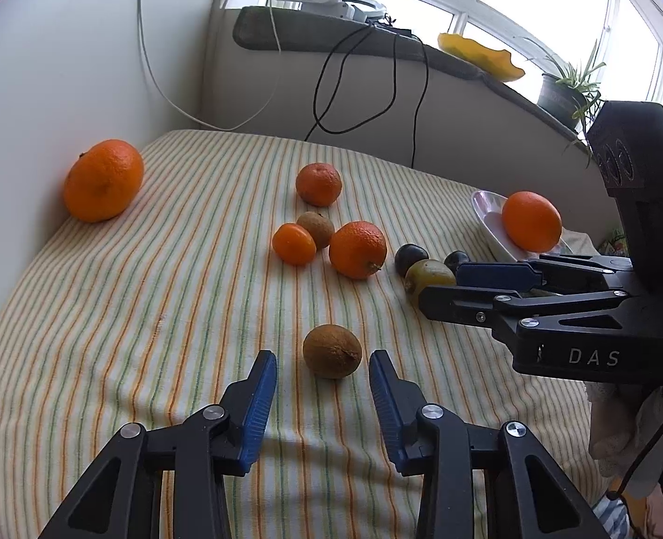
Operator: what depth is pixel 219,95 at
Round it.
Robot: 16 in
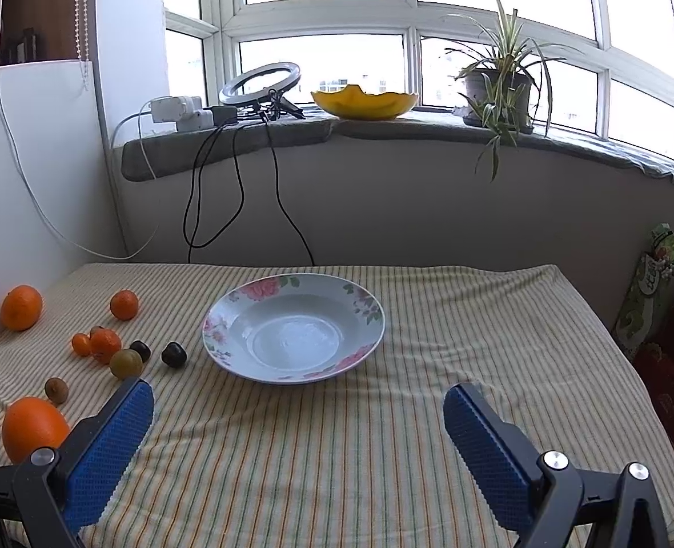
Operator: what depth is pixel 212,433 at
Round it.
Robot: 10 in
